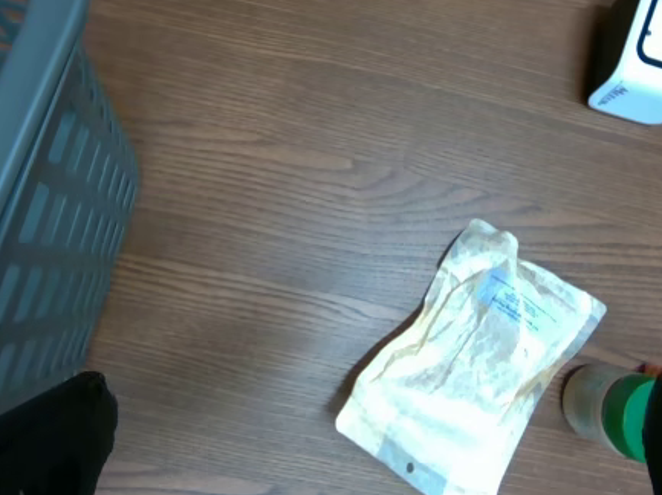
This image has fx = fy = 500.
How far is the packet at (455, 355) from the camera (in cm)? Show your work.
True size ≈ 12.3 cm
Edge pixels: (412, 325), (533, 410)
Size in the image = √((533 - 412)² + (410 - 325)²) = 148 px
Depth = focal length · true size / size in the image = 500 · 12.3 / 148 = 41.6 cm
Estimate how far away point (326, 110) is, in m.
0.459
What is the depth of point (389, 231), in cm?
45.2
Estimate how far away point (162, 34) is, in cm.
44.7
